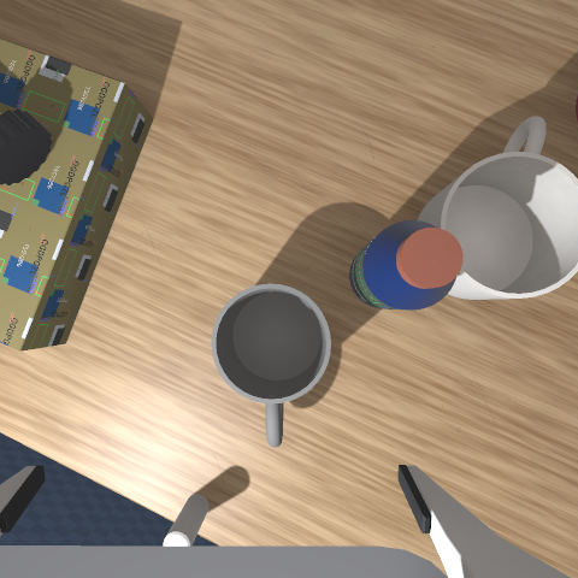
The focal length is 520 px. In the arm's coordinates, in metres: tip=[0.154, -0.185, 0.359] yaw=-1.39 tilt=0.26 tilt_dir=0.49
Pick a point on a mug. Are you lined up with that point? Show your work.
Mug: at (271, 348)
Spot straight below the gripper: (276, 357)
Error right in the picture ≈ -0.004 m
Error up in the picture ≈ 0.007 m
Picture right, in the arm's axes = (cos(yaw), sin(yaw)) = (cos(-1.39), sin(-1.39)) = (0.180, -0.984)
Picture up, in the arm's axes = (-sin(yaw), cos(yaw)) = (0.984, 0.180)
Move = error right * picture right + error up * picture up = -0.004 * (0.180, -0.984) + 0.007 * (0.984, 0.180) = (0.006, 0.005) m
New position = tip + move = (0.154, -0.185) + (0.006, 0.005) = (0.160, -0.180) m
Length of the move = sqrt(0.006^2 + 0.005^2) = 0.008 m
Lined up (within 0.02 m)? 0.008 < 0.02, so yes
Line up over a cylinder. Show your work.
Cylinder: at (188, 522)
Spot straight below the gripper: (276, 357)
Error right in the picture ≈ -0.060 m
Error up in the picture ≈ -0.111 m
Picture right, in the arm's axes = (cos(yaw), sin(yaw)) = (cos(-1.39), sin(-1.39)) = (0.180, -0.984)
Picture up, in the arm's axes = (-sin(yaw), cos(yaw)) = (0.984, 0.180)
Move = error right * picture right + error up * picture up = -0.060 * (0.180, -0.984) + (-0.111) * (0.984, 0.180) = (-0.120, 0.039) m
New position = tip + move = (0.154, -0.185) + (-0.120, 0.039) = (0.034, -0.146) m
Length of the move = sqrt((-0.120)^2 + 0.039^2) = 0.126 m
Already lined up (within 0.02 m)? 0.126 >= 0.02, so no
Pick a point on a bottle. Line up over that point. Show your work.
Bottle: at (414, 263)
Spot straight below the gripper: (276, 357)
Error right in the picture ≈ 0.076 m
Error up in the picture ≈ 0.062 m
Picture right, in the arm's axes = (cos(yaw), sin(yaw)) = (cos(-1.39), sin(-1.39)) = (0.180, -0.984)
Picture up, in the arm's axes = (-sin(yaw), cos(yaw)) = (0.984, 0.180)
Move = error right * picture right + error up * picture up = 0.076 * (0.180, -0.984) + 0.062 * (0.984, 0.180) = (0.075, -0.064) m
New position = tip + move = (0.154, -0.185) + (0.075, -0.064) = (0.229, -0.249) m
Length of the move = sqrt(0.075^2 + (-0.064)^2) = 0.099 m
Already lined up (within 0.02 m)? 0.099 >= 0.02, so no
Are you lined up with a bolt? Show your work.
Bolt: at (3, 139)
Spot straight below the gripper: (276, 357)
Error right in the picture ≈ -0.160 m
Error up in the picture ≈ 0.144 m
Picture right, in the arm's axes = (cos(yaw), sin(yaw)) = (cos(-1.39), sin(-1.39)) = (0.180, -0.984)
Picture up, in the arm's axes = (-sin(yaw), cos(yaw)) = (0.984, 0.180)
Move = error right * picture right + error up * picture up = -0.160 * (0.180, -0.984) + 0.144 * (0.984, 0.180) = (0.113, 0.183) m
New position = tip + move = (0.154, -0.185) + (0.113, 0.183) = (0.267, -0.002) m
Length of the move = sqrt(0.113^2 + 0.183^2) = 0.215 m
Lined up (within 0.02 m)? 0.215 >= 0.02, so no
